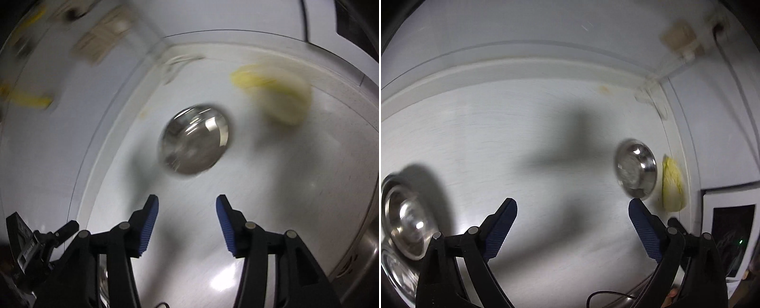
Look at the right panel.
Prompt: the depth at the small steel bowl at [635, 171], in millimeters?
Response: 244 millimeters.

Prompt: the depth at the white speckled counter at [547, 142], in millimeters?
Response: 185 millimeters.

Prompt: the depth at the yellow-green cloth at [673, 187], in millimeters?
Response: 279 millimeters.

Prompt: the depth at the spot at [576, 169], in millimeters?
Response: 196 millimeters.

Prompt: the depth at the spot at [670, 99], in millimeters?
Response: 321 millimeters.

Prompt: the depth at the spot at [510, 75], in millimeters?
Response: 171 millimeters.

